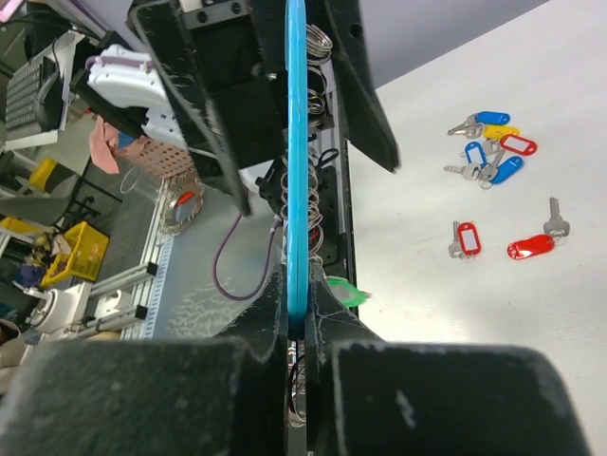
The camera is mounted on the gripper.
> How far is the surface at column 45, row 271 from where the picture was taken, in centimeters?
298.3 centimeters
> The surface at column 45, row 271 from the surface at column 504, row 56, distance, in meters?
3.460 meters
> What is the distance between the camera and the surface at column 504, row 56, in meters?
0.577 meters
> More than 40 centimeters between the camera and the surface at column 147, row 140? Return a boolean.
true
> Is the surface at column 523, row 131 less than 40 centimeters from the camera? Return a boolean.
false
